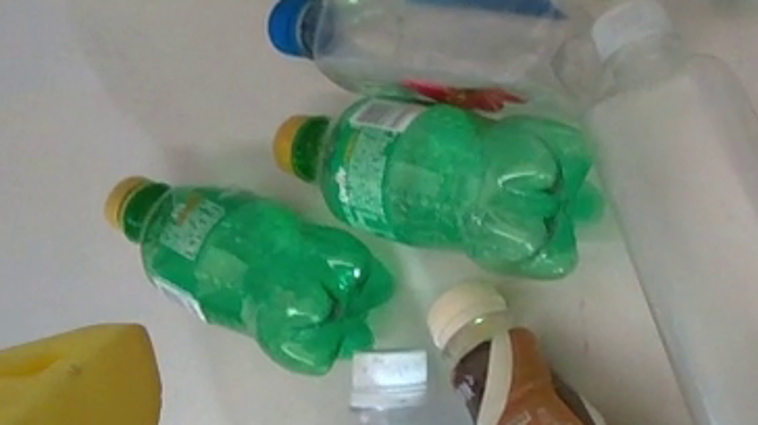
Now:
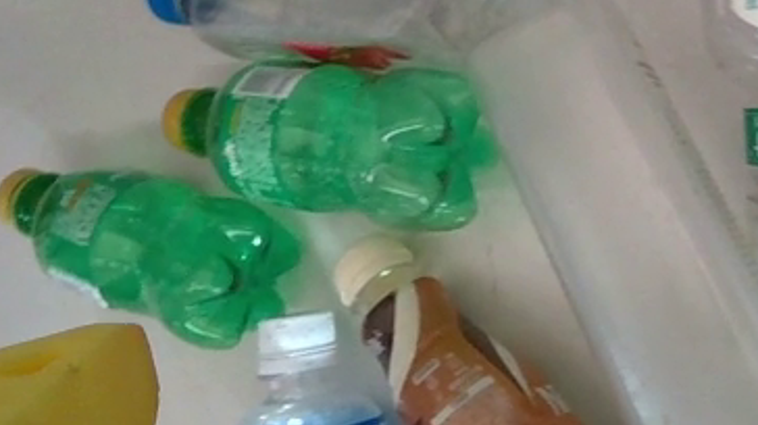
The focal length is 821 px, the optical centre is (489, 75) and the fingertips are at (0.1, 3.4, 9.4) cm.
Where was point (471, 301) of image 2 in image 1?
[562, 356]
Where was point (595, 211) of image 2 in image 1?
[707, 282]
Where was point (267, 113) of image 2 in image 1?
[382, 145]
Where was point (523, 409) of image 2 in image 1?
out of view
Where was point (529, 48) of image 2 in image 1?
[649, 112]
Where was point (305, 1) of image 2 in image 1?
[424, 41]
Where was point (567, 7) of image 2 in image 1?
[688, 74]
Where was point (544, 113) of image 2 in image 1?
[660, 176]
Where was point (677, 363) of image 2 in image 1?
out of view
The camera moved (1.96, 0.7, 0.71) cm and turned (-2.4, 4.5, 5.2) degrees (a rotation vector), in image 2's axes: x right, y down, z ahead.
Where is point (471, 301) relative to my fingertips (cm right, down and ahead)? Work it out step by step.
In image 1: (562, 356)
Lens distortion: small
With the camera's turn undone = (562, 356) rotated by (2.4, -4.5, -5.2) degrees = (520, 312)
Shift in x = 520 - 471 = 49 px
Pixels from centre = 520 - 489 = 31 px
Depth = (focal length · move right - pixels from centre · move ahead) / shift = (821 · 1.96 - 31 · 0.71) / 49 = (1609.16 - 22.01) / 49 = 1587.15 / 49 = 32.4 cm
Right of the camera = (x - centre x) · depth / focal length = (471 - 489) · 32.4 / 821 = -0.7 cm
Down from the camera = (y - centre y) · depth / focal length = (301 - 75) · 32.4 / 821 = 8.9 cm
From the fingertips = (right, down, depth) - fingertips = (-0.7, 8.9, 32.4) - (0.1, 3.4, 9.4) = (-0.8, 5.5, 23.0) cm
Would closing now pinch that exact spot? no
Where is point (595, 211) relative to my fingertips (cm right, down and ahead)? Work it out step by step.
In image 1: (707, 282)
Lens distortion: small
With the camera's turn undone = (707, 282) rotated by (2.4, -4.5, -5.2) degrees = (653, 225)
Shift in x = 653 - 595 = 58 px
Pixels from centre = 653 - 489 = 164 px
Depth = (focal length · move right - pixels from centre · move ahead) / shift = (821 · 1.96 - 164 · 0.71) / 58 = (1609.16 - 116.44) / 58 = 1492.72 / 58 = 25.7 cm
Right of the camera = (x - centre x) · depth / focal length = (595 - 489) · 25.7 / 821 = 3.3 cm
Down from the camera = (y - centre y) · depth / focal length = (211 - 75) · 25.7 / 821 = 4.3 cm
From the fingertips = (right, down, depth) - fingertips = (3.3, 4.3, 25.7) - (0.1, 3.4, 9.4) = (3.2, 0.9, 16.3) cm
Would closing now pinch that exact spot? no
